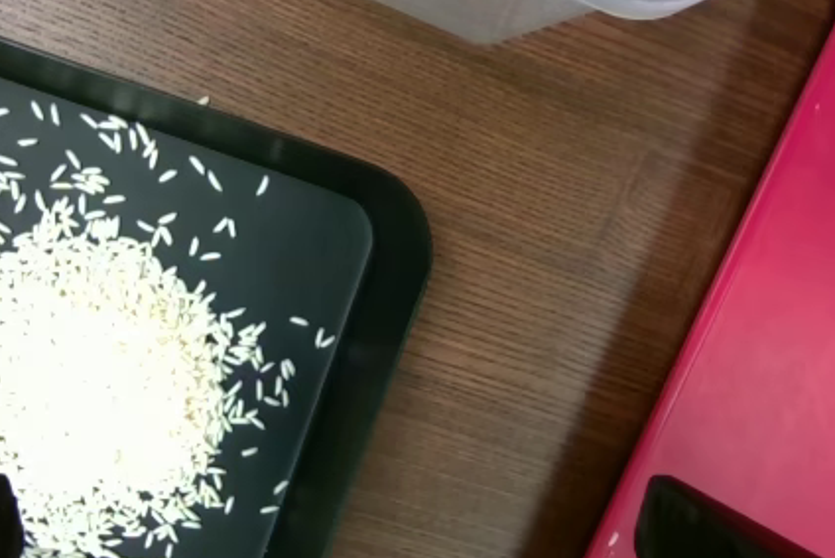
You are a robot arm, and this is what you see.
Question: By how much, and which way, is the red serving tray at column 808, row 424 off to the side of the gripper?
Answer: Roughly 18.3 centimetres right.

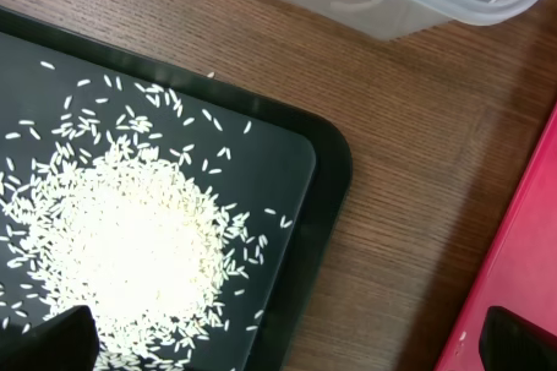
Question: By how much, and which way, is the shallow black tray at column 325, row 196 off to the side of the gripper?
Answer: Roughly 1.9 centimetres right.

